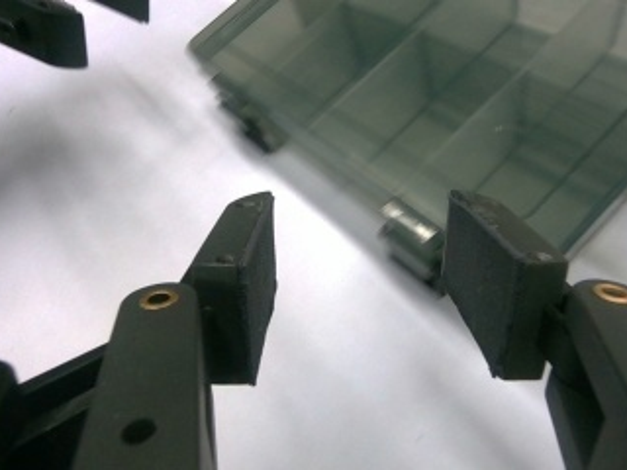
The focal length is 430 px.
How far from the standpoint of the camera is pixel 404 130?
202 mm

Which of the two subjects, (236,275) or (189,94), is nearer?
(236,275)

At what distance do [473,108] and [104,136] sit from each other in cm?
23.4

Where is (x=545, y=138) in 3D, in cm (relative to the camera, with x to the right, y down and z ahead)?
(9.7, -4.1, 17.3)

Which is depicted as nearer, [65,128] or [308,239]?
[308,239]

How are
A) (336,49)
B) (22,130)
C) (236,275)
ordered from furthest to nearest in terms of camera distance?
(22,130) > (336,49) > (236,275)

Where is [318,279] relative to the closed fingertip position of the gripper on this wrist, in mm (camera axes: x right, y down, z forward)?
(-11, 10, 69)

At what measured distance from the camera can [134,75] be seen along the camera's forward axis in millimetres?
312

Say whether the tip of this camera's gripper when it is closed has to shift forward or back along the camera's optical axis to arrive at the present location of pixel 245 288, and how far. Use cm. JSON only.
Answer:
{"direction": "back", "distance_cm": 3.6}

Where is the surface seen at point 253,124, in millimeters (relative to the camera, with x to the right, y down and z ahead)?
(-28, -52, 203)

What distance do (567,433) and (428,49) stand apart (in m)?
0.154

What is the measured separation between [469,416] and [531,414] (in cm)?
1.9

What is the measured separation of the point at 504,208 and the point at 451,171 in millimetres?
61

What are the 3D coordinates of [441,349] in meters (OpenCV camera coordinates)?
(0.046, 0.041, 0.150)

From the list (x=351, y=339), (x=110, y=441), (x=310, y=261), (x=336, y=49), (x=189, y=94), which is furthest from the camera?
(x=189, y=94)

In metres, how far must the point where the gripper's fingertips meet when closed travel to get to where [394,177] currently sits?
0.042

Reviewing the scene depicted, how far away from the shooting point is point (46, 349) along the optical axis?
0.709 feet

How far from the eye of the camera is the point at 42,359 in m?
0.214

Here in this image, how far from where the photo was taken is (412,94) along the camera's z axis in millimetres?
192

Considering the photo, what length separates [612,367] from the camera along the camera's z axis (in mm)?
55

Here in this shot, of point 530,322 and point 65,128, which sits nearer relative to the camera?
point 530,322

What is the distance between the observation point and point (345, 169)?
0.154m

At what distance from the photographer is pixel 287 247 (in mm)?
194

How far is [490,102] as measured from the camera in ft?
0.468

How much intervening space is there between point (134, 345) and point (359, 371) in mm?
110

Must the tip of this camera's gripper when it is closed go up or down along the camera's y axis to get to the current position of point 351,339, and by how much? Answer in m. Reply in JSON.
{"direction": "down", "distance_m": 0.032}

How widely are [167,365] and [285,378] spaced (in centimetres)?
11.4
